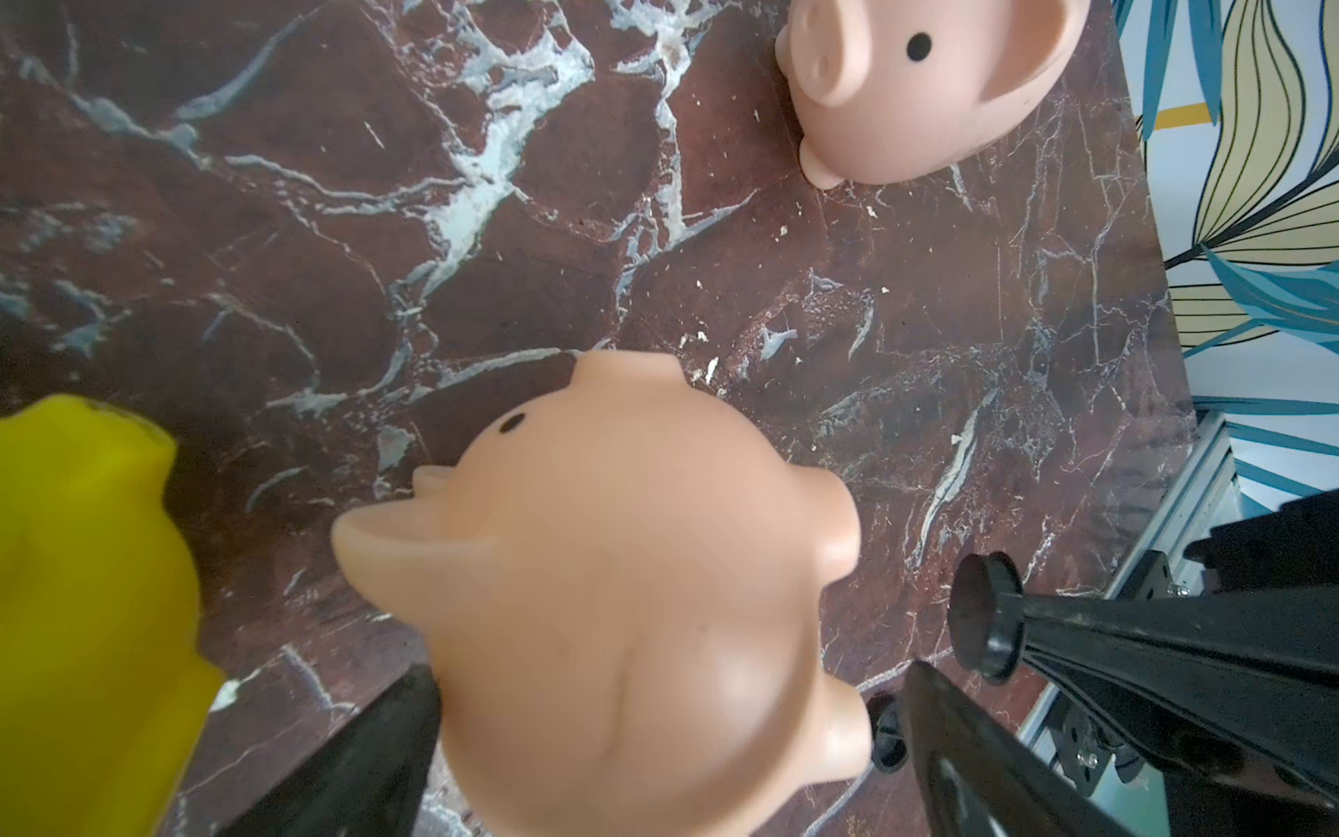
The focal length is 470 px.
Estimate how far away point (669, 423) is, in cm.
10.3
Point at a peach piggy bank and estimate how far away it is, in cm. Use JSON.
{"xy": [607, 568], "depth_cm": 8.8}
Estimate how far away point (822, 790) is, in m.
0.237
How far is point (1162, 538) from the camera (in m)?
0.426
